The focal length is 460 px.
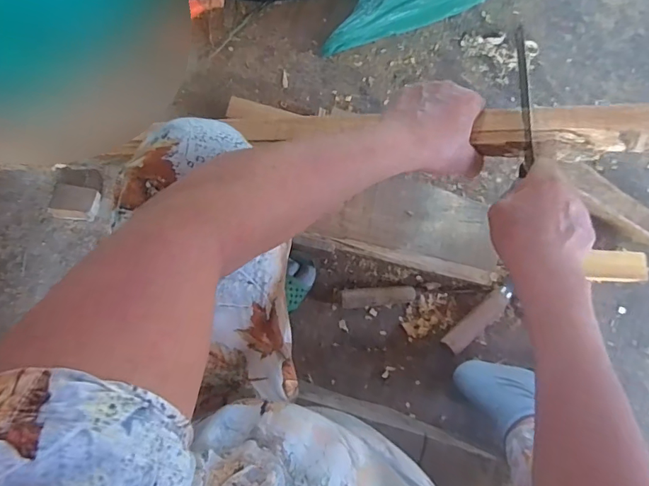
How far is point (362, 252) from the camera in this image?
2.364 feet

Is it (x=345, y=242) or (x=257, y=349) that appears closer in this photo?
(x=257, y=349)

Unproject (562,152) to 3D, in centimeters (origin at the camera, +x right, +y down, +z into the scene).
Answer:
(21.1, -8.3, 43.8)

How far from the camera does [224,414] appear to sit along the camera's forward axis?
0.920ft

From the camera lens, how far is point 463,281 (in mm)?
778

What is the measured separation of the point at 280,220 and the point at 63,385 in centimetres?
15.8

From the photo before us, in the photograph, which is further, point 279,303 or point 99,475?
point 279,303

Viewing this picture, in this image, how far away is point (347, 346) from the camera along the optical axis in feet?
2.415

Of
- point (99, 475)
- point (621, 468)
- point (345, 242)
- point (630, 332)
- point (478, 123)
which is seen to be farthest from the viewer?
point (630, 332)

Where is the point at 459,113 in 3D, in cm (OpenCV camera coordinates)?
(11.4, -11.2, 40.8)

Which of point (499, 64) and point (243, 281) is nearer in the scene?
point (243, 281)

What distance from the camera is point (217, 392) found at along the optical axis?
0.369 metres

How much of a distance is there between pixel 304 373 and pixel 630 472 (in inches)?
18.45

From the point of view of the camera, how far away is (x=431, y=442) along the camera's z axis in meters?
0.600

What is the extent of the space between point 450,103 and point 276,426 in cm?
29.4

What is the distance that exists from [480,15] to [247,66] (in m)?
0.447

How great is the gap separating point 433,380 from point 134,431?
63.2 cm

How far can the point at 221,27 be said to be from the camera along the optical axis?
0.785 m

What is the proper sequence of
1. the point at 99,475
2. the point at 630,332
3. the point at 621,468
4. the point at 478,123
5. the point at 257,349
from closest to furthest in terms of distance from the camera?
the point at 99,475, the point at 621,468, the point at 257,349, the point at 478,123, the point at 630,332

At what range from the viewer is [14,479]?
13.5 cm

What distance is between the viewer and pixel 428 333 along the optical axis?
2.471ft

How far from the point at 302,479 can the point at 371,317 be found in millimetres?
499

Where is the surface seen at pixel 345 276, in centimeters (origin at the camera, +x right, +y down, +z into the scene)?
(3.0, 5.2, 75.0)
